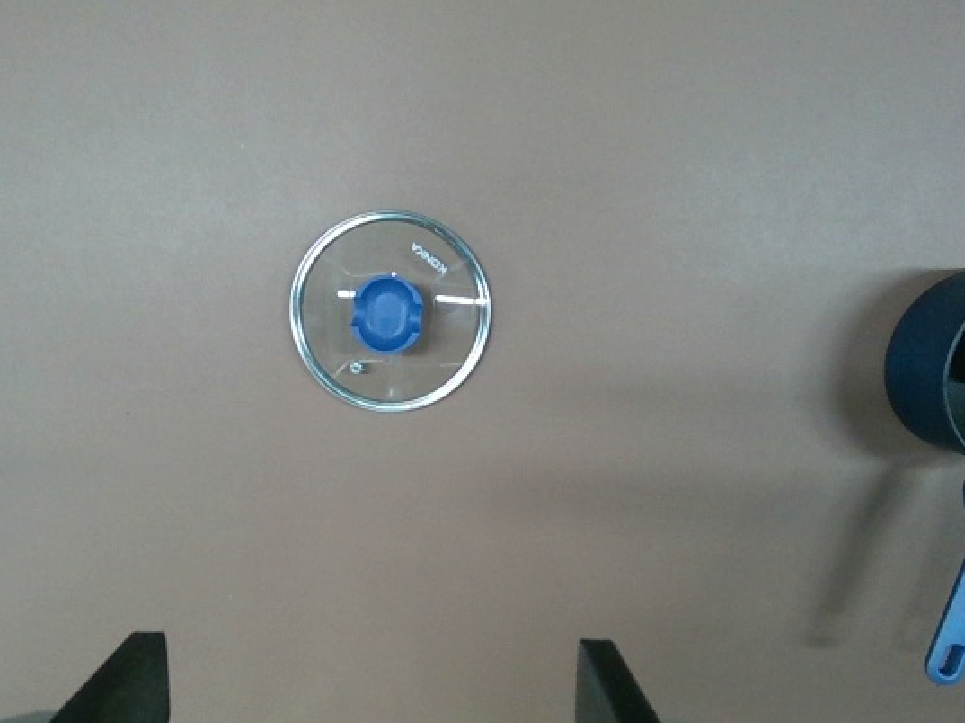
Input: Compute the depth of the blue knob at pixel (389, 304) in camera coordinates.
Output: It's 53.9 cm away.
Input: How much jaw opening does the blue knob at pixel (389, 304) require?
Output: 5.2 cm, roughly.
